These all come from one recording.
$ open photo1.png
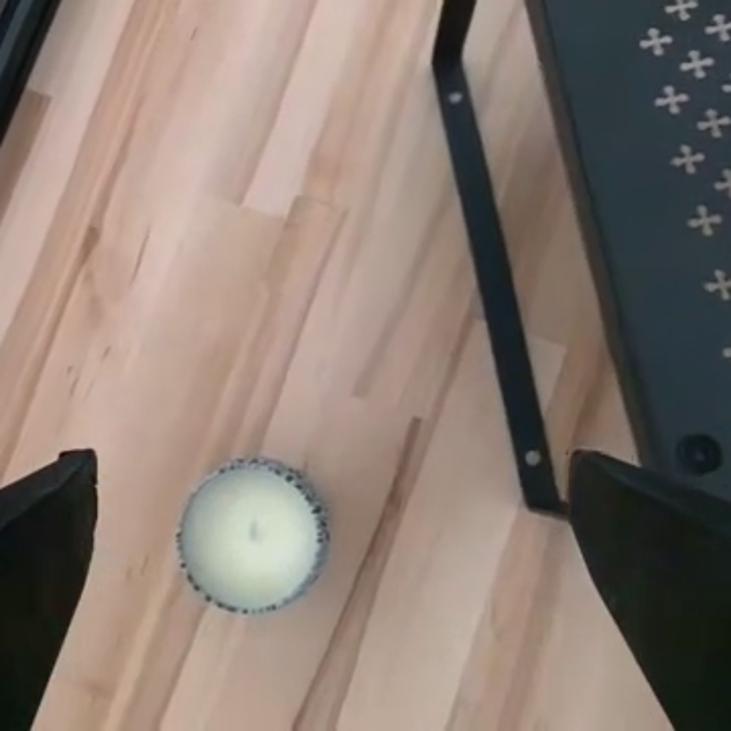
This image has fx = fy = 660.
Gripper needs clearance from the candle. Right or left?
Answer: Right.
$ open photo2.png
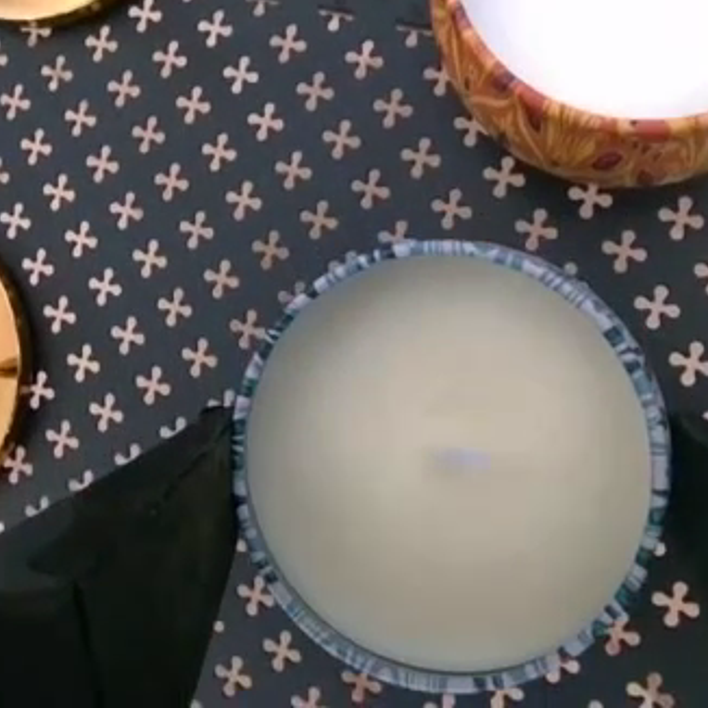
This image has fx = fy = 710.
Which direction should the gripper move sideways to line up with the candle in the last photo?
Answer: Right.
